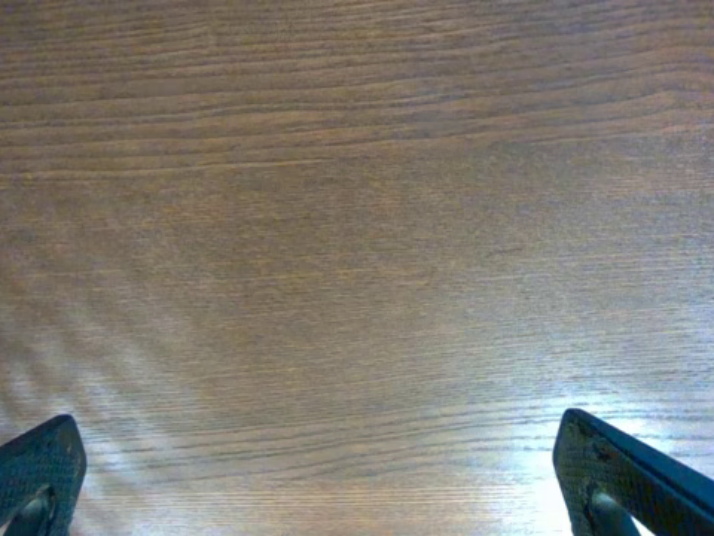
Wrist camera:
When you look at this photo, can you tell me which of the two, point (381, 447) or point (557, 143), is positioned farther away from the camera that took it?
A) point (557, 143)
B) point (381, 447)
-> B) point (381, 447)
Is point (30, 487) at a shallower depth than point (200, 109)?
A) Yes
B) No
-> A) Yes
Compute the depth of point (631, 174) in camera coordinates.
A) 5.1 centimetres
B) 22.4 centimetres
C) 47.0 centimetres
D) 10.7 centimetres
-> B) 22.4 centimetres
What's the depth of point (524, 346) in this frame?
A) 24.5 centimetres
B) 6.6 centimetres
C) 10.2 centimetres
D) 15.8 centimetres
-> A) 24.5 centimetres
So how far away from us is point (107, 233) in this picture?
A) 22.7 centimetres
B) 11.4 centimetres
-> A) 22.7 centimetres
